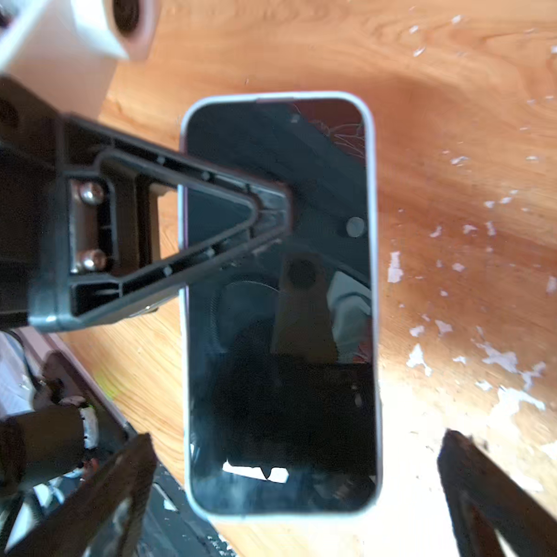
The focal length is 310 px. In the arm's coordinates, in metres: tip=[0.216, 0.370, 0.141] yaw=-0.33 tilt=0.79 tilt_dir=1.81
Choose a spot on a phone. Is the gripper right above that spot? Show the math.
Phone: at (281, 386)
Going straight down, the gripper lands at: (326, 425)
Error right in the image ≈ -0.014 m
Error up in the image ≈ 0.013 m
Image right, in the arm's axes = (cos(yaw), sin(yaw)) = (cos(-0.33), sin(-0.33)) = (0.946, -0.324)
Image up, in the arm's axes = (-sin(yaw), cos(yaw)) = (0.324, 0.946)
Move = error right × image right + error up × image up = -0.014 × (0.946, -0.324) + 0.013 × (0.324, 0.946) = (-0.009, 0.017) m
Target = tip + move = (0.216, 0.370) + (-0.009, 0.017) = (0.207, 0.387) m
Length of the move = √((-0.009)² + 0.017²) = 0.019 m
Lined up (within 0.02 m)? 0.019 < 0.02, so yes
